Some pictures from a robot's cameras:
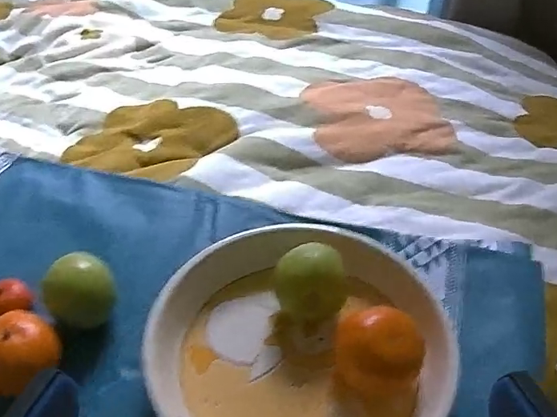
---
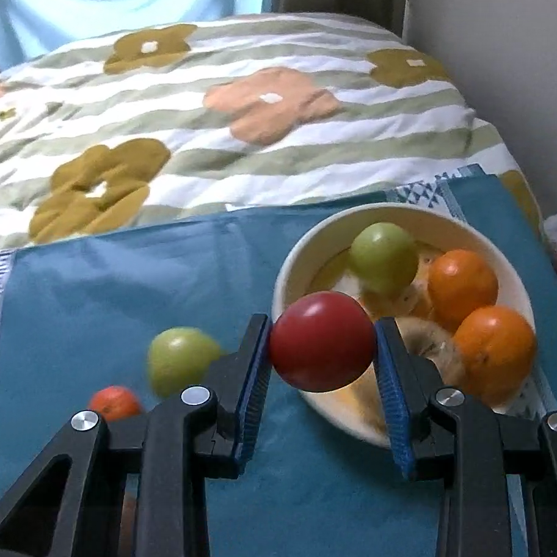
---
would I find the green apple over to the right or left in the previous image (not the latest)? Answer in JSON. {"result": "left"}
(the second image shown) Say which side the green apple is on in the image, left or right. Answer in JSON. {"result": "right"}
